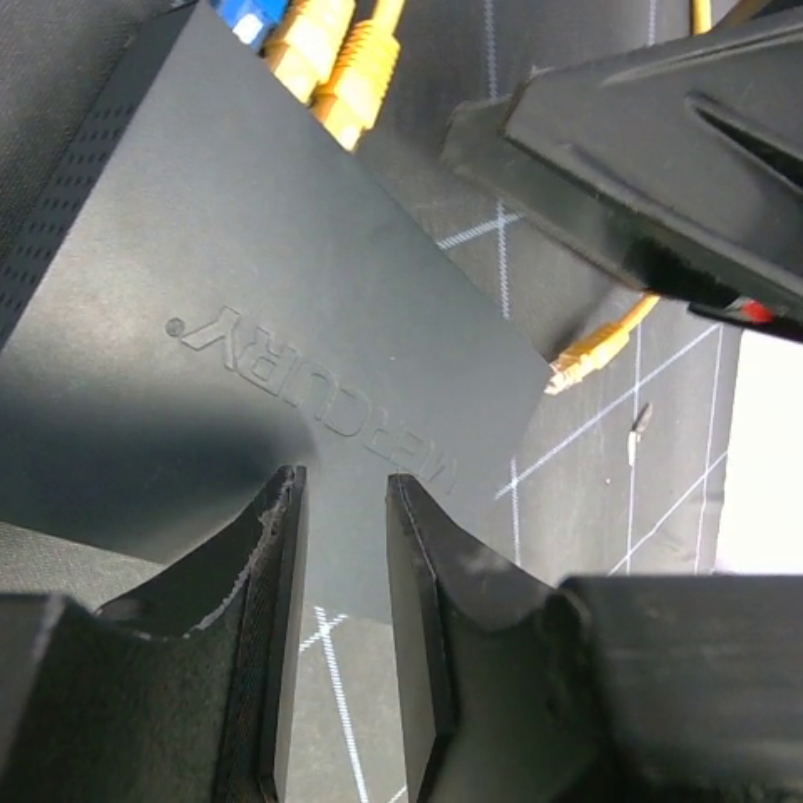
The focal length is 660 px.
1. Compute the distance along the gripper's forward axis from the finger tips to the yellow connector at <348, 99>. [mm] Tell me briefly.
Looks like 69mm.
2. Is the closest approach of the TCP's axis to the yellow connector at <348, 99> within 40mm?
no
